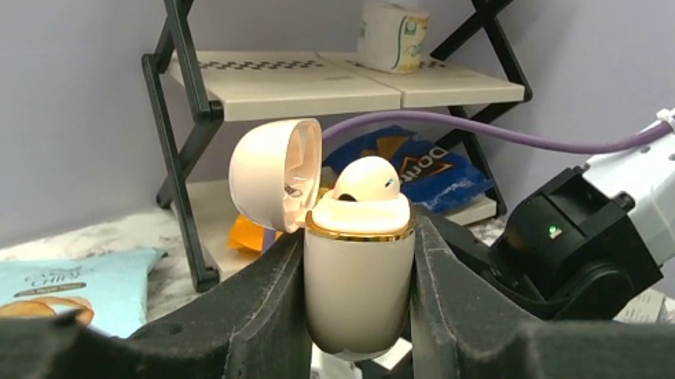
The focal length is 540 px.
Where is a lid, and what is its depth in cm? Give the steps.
Position in the image: (275, 169)
Opposite edges: (274, 122), (274, 228)
Span in pixels = 228 - 122 = 106 px
Physical span ≈ 2.4 cm
Distance = focal length * physical span / span in pixels = 540 * 2.4 / 106 = 12.2 cm
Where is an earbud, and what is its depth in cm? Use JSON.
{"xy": [370, 179], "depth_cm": 13.1}
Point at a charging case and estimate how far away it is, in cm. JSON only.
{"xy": [358, 240], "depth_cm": 10.7}
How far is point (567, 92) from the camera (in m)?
0.854
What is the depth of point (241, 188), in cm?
12.0
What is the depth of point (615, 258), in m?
0.302
